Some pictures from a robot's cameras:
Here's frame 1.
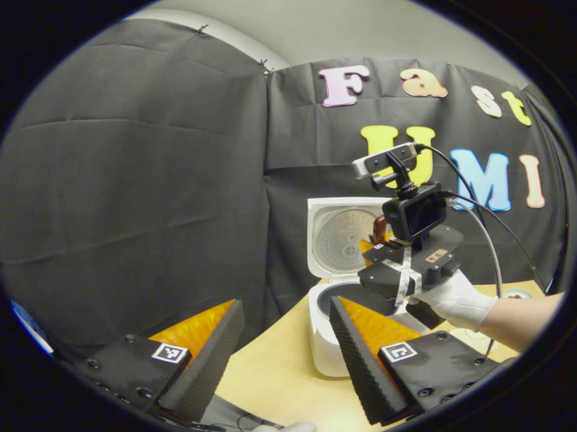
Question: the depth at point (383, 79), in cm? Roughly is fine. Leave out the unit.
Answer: 78

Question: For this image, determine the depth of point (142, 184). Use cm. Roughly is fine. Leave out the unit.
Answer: 53

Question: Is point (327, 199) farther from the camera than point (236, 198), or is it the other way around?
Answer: point (236, 198)

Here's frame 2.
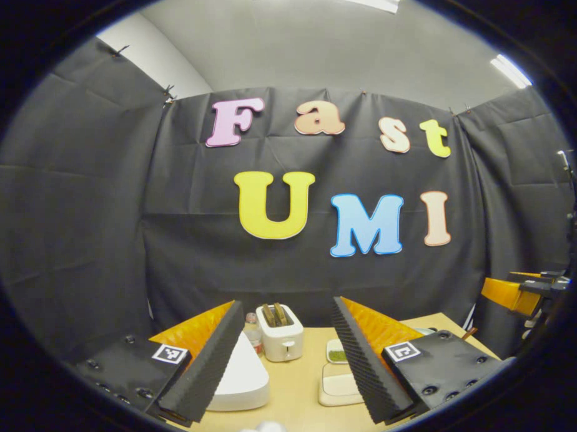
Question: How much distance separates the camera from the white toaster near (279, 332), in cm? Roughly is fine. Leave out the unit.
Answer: 55

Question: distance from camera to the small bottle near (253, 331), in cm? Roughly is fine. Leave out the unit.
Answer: 57

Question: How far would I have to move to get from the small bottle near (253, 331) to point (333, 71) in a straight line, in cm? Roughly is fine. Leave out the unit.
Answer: 311

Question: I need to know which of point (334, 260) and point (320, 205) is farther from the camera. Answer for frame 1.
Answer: point (334, 260)

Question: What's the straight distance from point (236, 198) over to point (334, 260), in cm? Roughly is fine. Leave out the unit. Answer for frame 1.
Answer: 56

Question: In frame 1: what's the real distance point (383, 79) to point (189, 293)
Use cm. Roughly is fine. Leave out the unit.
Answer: 156

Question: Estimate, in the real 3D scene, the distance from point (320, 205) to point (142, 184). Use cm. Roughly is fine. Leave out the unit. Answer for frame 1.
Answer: 58

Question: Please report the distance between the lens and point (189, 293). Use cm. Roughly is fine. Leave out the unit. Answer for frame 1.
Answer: 67

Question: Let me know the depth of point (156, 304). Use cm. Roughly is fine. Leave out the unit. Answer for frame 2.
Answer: 88

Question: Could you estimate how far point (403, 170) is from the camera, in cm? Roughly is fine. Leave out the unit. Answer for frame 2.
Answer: 90

